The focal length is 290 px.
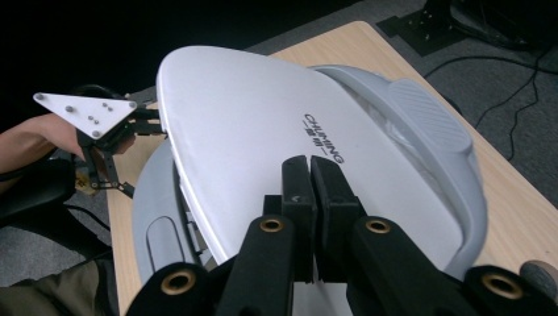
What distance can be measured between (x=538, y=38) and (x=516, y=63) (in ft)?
0.41

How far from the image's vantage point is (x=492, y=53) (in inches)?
51.90

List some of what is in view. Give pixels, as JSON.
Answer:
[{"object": "satin white lid", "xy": [263, 144]}]

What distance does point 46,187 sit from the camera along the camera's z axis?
18.64 inches

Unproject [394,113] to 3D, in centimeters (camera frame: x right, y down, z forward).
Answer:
(7.7, -2.9, 19.0)

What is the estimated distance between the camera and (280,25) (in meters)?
1.49

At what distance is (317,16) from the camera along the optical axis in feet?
5.08

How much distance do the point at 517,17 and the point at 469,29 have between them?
0.582 ft

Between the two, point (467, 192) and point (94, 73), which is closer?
point (467, 192)

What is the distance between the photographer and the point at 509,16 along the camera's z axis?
1.28 metres

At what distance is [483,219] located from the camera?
15.2 centimetres

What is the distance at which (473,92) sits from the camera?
1234 millimetres

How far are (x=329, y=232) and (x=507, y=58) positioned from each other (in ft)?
5.44

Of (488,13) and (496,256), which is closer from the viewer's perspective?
(496,256)

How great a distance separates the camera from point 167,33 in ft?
4.15

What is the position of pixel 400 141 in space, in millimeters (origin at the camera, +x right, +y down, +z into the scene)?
(81, -11, 190)

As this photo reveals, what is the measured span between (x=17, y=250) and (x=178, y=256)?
5.215 feet

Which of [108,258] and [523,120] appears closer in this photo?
[108,258]
